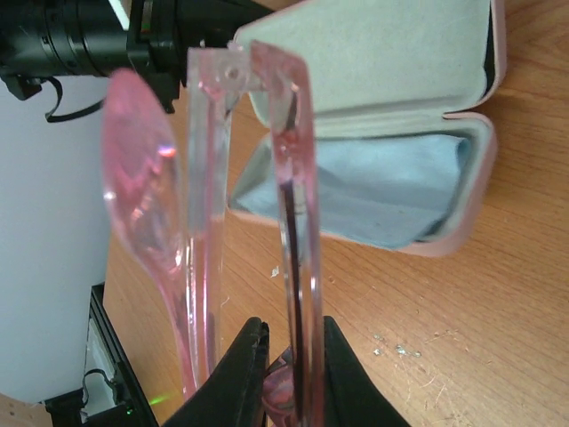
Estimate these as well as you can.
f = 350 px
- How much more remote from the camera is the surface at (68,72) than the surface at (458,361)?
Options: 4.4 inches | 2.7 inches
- 2.7 inches
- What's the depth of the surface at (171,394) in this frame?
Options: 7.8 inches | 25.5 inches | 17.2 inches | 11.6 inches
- 17.2 inches
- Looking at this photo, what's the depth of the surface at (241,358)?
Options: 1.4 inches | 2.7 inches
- 2.7 inches
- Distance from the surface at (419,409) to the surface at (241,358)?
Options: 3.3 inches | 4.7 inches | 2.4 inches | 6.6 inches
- 6.6 inches
